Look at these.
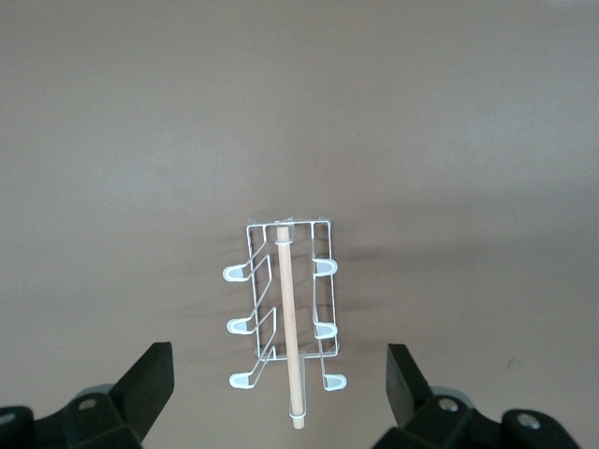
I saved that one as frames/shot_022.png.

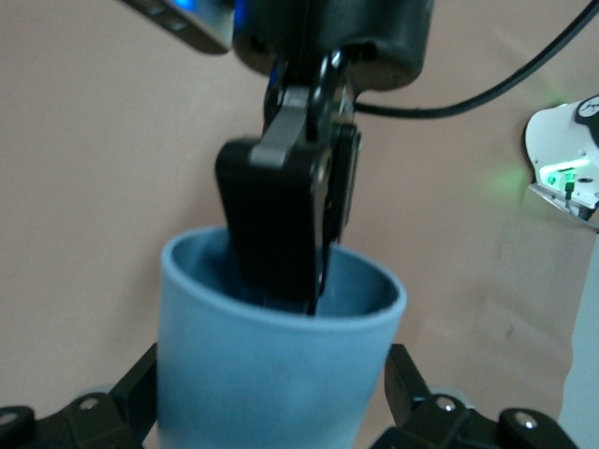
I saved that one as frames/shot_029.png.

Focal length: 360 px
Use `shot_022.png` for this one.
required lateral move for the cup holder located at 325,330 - Right.
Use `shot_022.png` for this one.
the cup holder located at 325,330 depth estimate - 0.443 m.
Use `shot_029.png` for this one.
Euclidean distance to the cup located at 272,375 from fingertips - 0.066 m.
